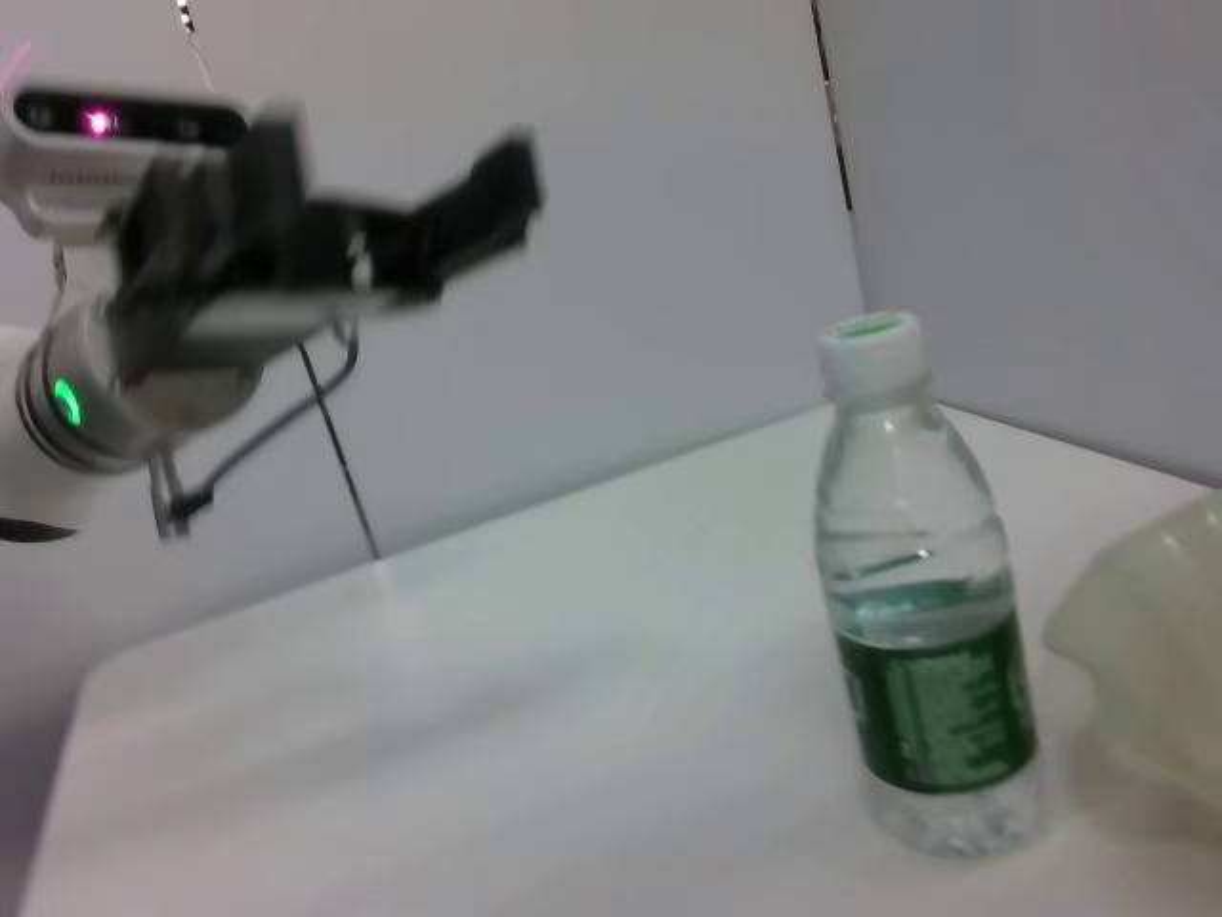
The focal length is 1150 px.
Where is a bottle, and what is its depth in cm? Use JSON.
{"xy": [909, 535], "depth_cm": 35.3}
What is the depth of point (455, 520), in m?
0.824
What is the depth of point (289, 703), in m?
0.623
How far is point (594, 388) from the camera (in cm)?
82.6
